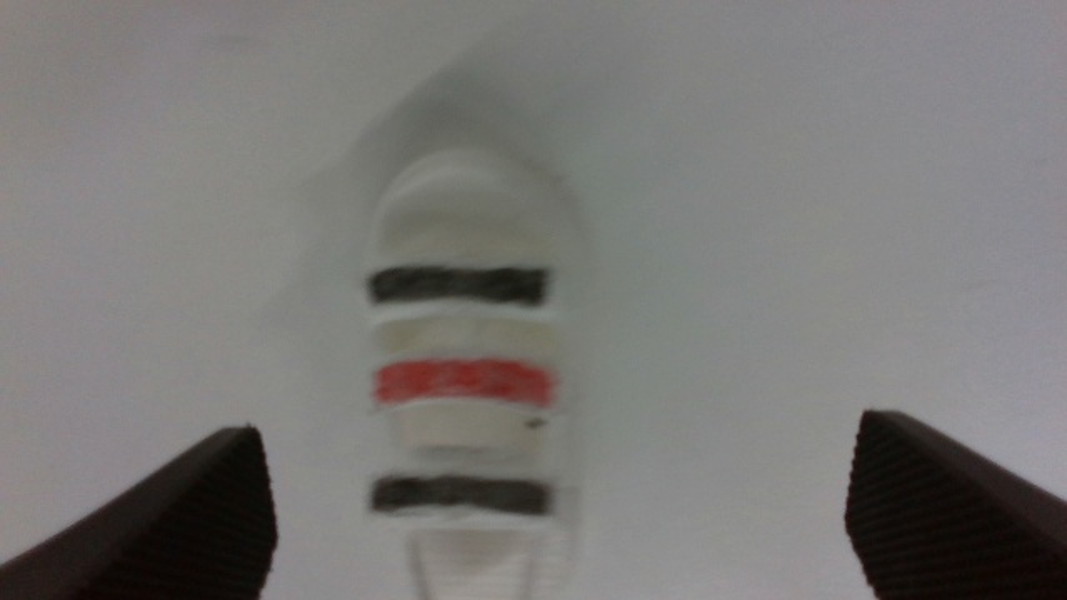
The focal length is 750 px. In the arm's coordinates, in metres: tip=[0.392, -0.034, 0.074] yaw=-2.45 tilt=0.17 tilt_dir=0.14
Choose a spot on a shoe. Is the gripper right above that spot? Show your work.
Shoe: at (462, 384)
Where the gripper would land: (605, 330)
Gap right in the picture: about -0.028 m
Gap up in the picture: about 0.000 m
Picture right, in the arm's axes = (cos(yaw), sin(yaw)) = (cos(-2.45), sin(-2.45)) = (-0.770, -0.638)
Picture up, in the arm's axes = (-sin(yaw), cos(yaw)) = (0.638, -0.770)
Move = gap right * picture right + gap up * picture up = -0.028 * (-0.770, -0.638) + 0.000 * (0.638, -0.770) = (0.022, 0.018) m
Goal = tip + move = (0.392, -0.034) + (0.022, 0.018) = (0.414, -0.016) m
Length of the move = sqrt(0.022^2 + 0.018^2) = 0.028 m
Lined up (within 0.02 m)? 0.028 >= 0.02, so no
